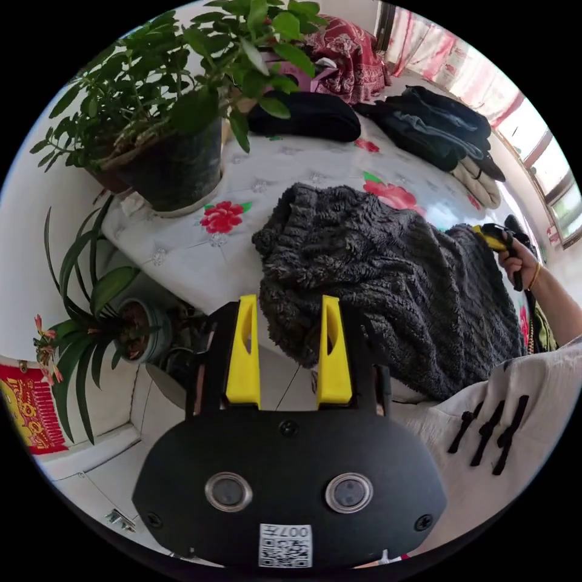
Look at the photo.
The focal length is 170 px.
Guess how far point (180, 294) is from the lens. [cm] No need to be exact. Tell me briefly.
22 centimetres from the camera.
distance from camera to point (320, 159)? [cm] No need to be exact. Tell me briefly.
Approximately 28 centimetres.
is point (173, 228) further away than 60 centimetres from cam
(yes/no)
No.
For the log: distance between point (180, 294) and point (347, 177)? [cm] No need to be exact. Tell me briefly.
Estimated: 35 centimetres.
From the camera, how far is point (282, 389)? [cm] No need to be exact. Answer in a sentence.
Its depth is about 82 centimetres.
